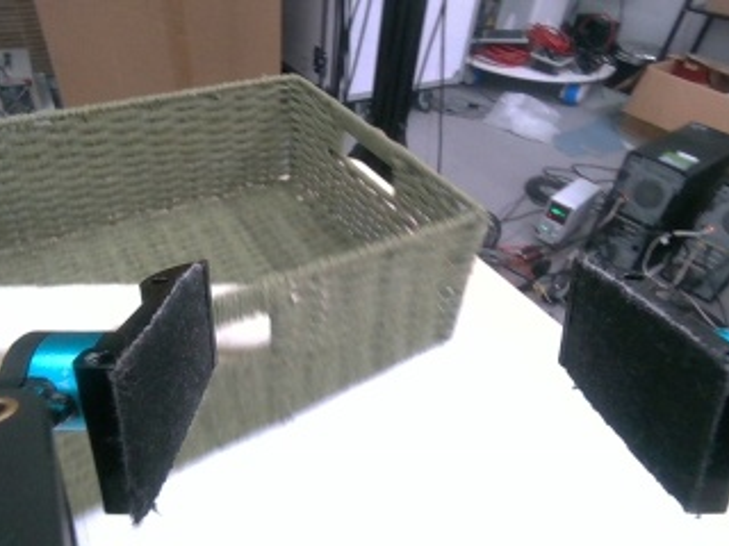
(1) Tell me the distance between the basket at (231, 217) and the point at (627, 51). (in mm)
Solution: 3045
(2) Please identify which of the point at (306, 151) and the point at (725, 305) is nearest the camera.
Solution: point at (306, 151)
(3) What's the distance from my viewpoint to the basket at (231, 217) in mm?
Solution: 474
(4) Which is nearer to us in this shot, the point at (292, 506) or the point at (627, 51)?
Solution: point at (292, 506)
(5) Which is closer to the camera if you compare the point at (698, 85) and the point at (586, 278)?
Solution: point at (586, 278)
